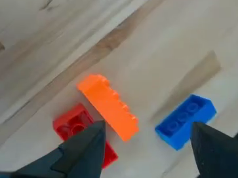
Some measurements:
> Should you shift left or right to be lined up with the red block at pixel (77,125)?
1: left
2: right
1: left
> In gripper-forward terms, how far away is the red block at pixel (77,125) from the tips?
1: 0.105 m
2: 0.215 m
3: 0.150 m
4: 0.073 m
4: 0.073 m
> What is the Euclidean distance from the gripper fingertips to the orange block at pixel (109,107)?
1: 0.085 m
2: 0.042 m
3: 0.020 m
1: 0.085 m
